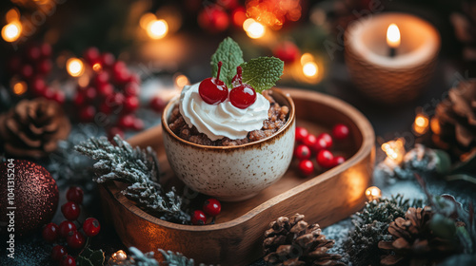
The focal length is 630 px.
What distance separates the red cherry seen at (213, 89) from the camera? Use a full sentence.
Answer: Seen from the camera, the red cherry seen at (213, 89) lies at a depth of 17.7 in.
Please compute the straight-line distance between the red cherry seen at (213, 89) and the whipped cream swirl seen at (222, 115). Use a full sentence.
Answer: In the real scene, the red cherry seen at (213, 89) and the whipped cream swirl seen at (222, 115) are separated by 0.8 in, point to point.
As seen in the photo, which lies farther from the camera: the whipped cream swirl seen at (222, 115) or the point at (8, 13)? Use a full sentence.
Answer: Between the whipped cream swirl seen at (222, 115) and the point at (8, 13), the more distant from the lens is the point at (8, 13).
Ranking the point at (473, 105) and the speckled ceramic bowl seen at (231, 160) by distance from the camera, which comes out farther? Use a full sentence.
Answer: Of the point at (473, 105) and the speckled ceramic bowl seen at (231, 160), the one with the larger depth is the point at (473, 105).
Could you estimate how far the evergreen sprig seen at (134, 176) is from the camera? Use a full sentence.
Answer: Looking through the camera, the evergreen sprig seen at (134, 176) is about 18.2 in away.
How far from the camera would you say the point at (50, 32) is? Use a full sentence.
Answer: Looking through the camera, the point at (50, 32) is about 26.3 in away.
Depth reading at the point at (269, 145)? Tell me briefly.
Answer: The point at (269, 145) sits 17.6 in from the camera.
